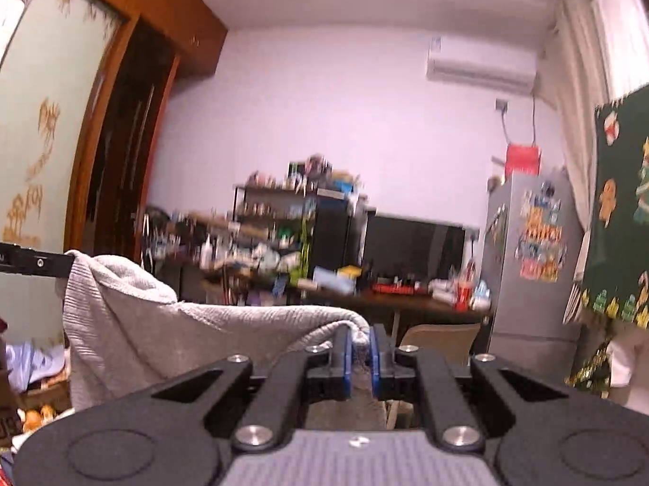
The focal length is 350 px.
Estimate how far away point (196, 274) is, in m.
2.491
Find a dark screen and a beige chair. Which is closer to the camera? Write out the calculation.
Dark screen: pixel (414, 247), depth ≈ 221.0 cm
Beige chair: pixel (443, 338), depth ≈ 123.0 cm
Compare the depths: 123.0 < 221.0
Closer to the camera: beige chair
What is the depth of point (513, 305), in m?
1.607
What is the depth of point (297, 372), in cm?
8.2
